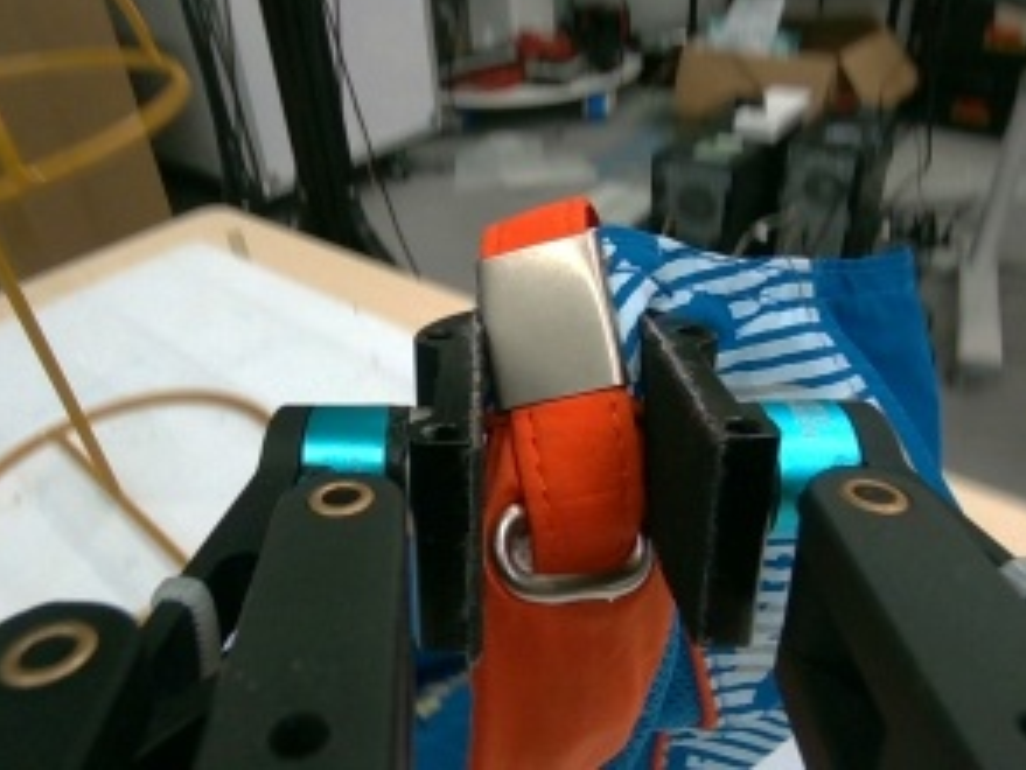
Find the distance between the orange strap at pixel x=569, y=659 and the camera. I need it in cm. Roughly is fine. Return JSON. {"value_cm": 10}
